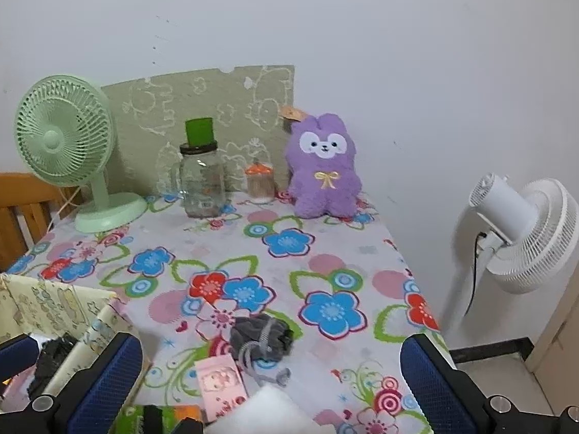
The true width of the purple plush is 0.120 m.
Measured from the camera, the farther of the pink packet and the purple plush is the purple plush.
